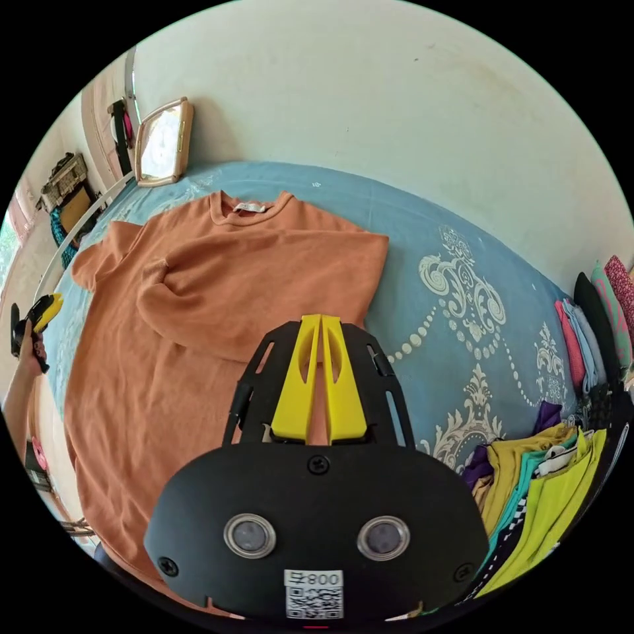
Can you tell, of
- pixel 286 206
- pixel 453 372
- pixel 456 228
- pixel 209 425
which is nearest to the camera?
pixel 209 425

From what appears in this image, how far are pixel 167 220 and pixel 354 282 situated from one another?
0.483 metres

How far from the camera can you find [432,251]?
345 mm

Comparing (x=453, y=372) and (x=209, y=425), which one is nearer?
(x=209, y=425)

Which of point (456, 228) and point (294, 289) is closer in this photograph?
point (294, 289)

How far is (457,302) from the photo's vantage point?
0.972 feet

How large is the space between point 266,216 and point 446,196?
548 mm

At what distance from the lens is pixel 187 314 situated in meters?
0.236

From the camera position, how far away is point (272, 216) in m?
0.336

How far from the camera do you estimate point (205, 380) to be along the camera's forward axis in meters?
0.216

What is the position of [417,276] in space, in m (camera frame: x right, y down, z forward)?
(0.182, -0.085, 0.312)

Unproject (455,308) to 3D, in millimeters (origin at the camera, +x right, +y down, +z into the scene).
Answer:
(251, -25, 290)

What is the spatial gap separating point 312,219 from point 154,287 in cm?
30.6

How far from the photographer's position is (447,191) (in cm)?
41.0

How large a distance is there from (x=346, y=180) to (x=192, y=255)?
1.470 feet

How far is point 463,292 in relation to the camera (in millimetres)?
309

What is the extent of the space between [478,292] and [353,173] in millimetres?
502

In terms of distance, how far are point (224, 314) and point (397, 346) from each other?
25.8cm

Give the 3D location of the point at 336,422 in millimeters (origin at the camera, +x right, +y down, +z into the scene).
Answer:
(6, 37, 62)

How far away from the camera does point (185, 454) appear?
0.165 meters

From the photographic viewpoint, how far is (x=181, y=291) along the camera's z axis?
244 millimetres

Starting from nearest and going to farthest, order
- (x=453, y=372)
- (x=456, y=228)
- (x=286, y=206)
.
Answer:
(x=453, y=372)
(x=286, y=206)
(x=456, y=228)

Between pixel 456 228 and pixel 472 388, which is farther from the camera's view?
pixel 456 228
